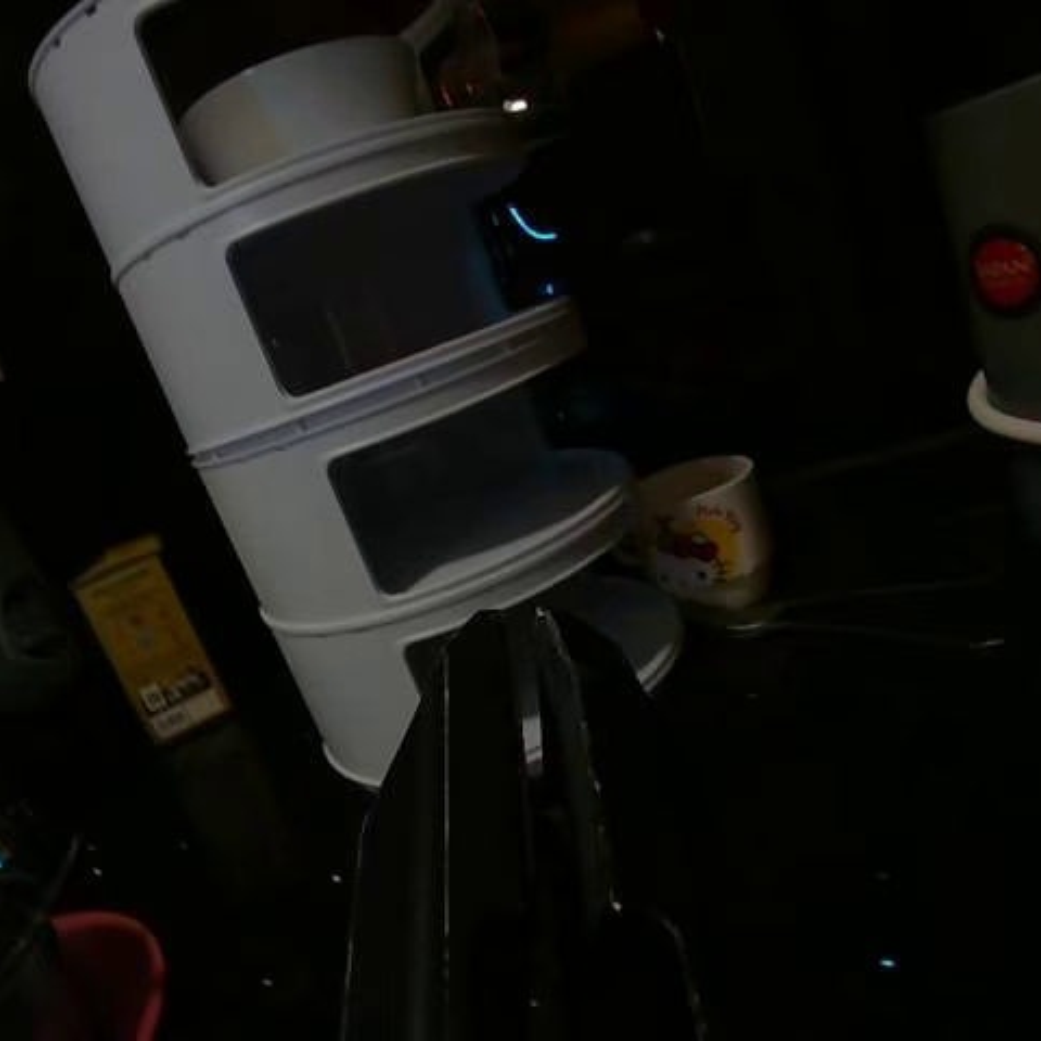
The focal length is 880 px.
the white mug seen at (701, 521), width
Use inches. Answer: 3.1 inches
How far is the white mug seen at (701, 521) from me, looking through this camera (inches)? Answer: 21.1 inches
